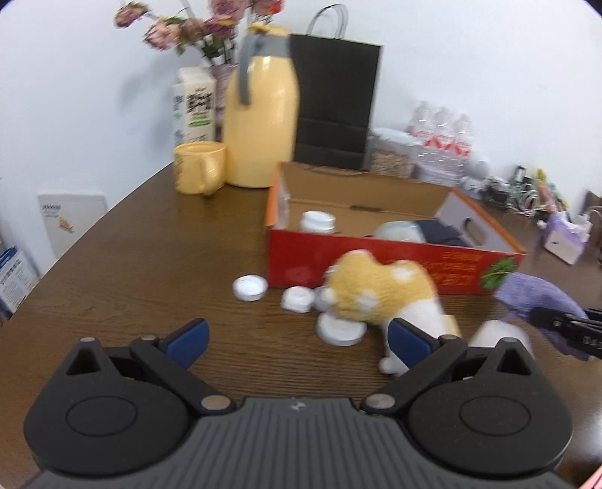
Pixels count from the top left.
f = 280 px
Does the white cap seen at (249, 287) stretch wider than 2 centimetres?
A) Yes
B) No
A)
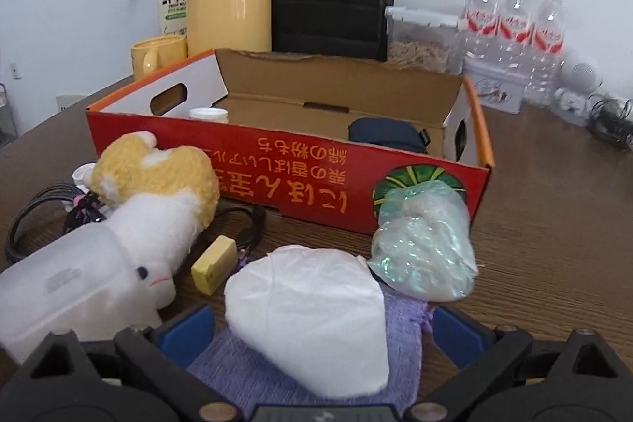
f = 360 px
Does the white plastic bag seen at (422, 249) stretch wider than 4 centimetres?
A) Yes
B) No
A)
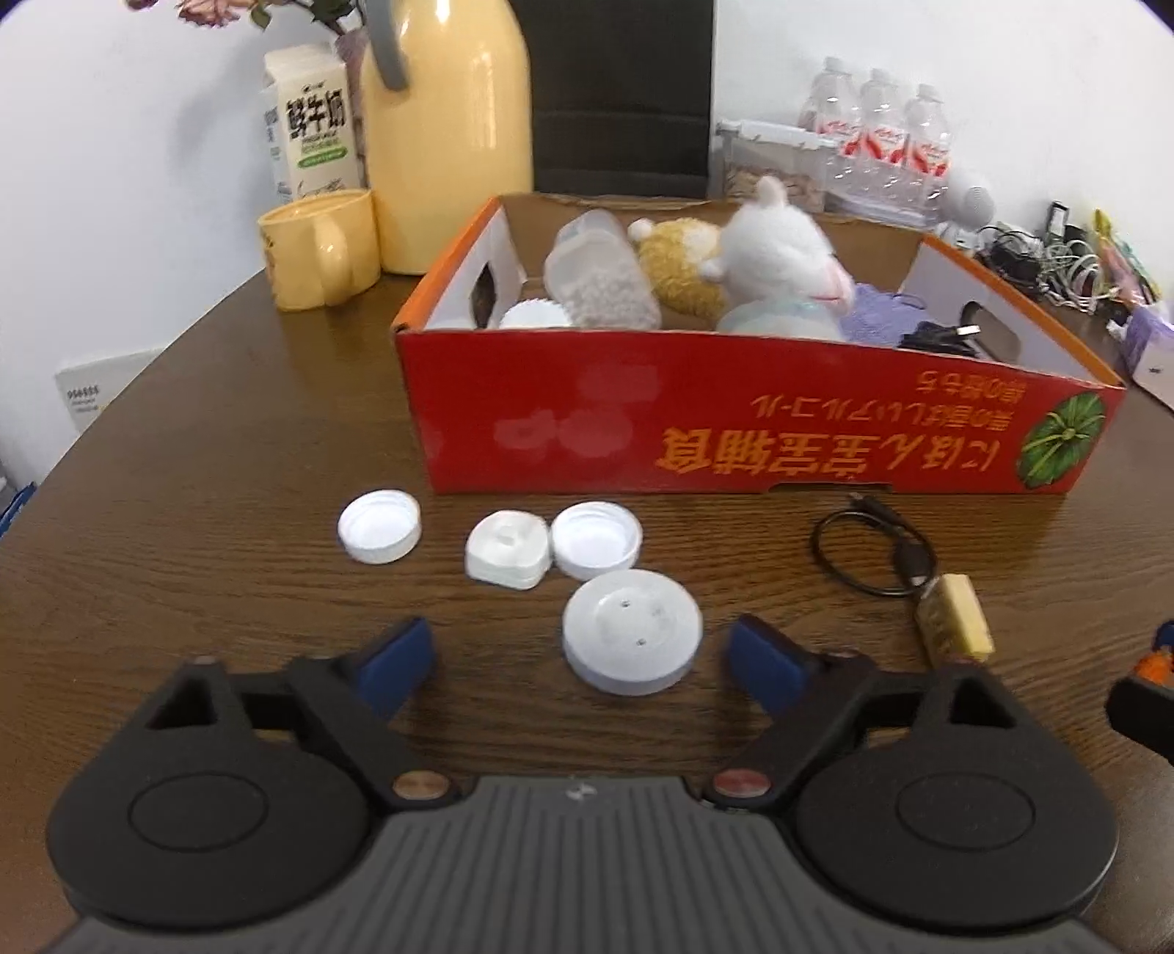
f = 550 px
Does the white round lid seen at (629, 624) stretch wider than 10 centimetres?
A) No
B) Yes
A)
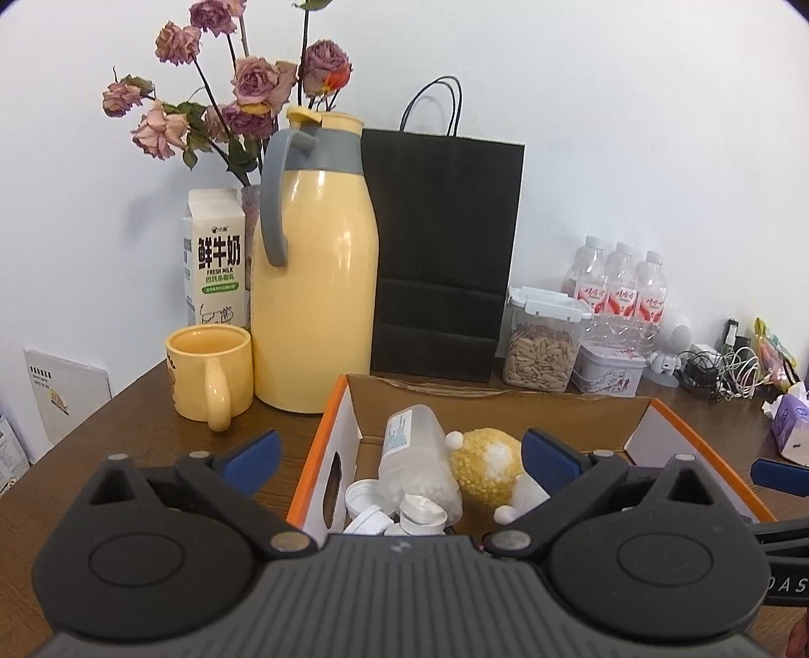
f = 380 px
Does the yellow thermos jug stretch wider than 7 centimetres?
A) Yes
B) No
A)
